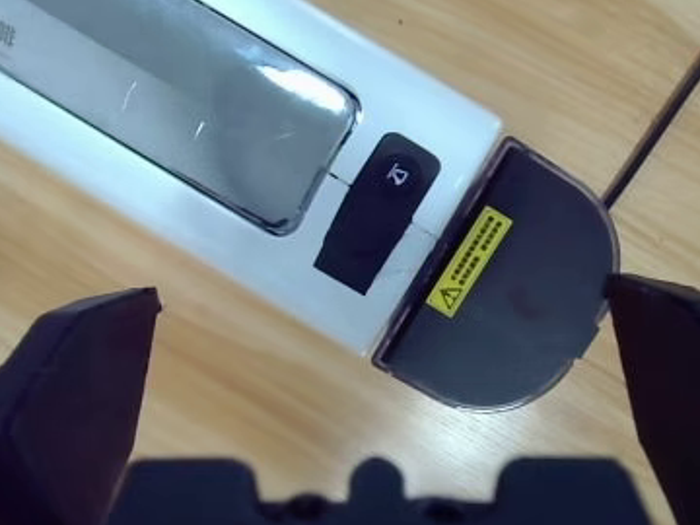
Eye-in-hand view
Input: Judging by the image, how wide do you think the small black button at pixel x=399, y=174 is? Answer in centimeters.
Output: 2.1 centimetres.
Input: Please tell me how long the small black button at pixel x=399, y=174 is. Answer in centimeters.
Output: 4.7 centimetres.
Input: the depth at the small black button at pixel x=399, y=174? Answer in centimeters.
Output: 17.4 centimetres.
